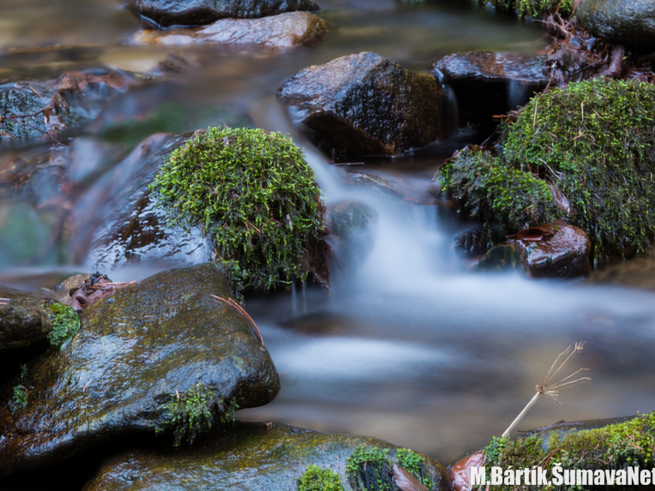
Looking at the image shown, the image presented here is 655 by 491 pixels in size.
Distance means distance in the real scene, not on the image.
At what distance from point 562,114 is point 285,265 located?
9.97 feet

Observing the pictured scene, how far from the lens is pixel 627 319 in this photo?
4170mm

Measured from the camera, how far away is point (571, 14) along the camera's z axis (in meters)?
7.08

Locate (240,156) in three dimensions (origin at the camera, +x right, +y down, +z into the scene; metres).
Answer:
(-0.64, -0.66, 3.81)

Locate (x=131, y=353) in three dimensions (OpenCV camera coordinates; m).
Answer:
(-1.05, 0.58, 2.75)

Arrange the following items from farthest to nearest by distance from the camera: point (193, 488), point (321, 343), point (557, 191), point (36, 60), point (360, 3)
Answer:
1. point (360, 3)
2. point (36, 60)
3. point (557, 191)
4. point (321, 343)
5. point (193, 488)

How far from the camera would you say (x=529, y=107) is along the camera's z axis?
17.0 ft

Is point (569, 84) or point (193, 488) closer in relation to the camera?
point (193, 488)

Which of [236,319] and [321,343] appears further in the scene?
[321,343]

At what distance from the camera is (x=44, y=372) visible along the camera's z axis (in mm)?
2703

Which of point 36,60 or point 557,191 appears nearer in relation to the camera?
point 557,191

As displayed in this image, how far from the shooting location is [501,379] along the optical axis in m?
3.57

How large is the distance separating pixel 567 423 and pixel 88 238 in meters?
3.67

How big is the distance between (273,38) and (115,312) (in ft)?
19.2

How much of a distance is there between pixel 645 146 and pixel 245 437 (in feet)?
15.2

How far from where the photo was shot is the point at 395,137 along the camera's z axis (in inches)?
231

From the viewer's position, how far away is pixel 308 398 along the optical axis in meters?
3.40

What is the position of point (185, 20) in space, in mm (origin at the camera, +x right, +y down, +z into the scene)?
(-2336, -3709, 8507)

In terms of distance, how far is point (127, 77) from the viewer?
6.68 meters

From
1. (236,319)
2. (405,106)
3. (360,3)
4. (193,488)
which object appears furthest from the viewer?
(360,3)

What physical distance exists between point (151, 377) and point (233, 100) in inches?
168

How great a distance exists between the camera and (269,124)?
576 centimetres

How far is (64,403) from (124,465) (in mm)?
485
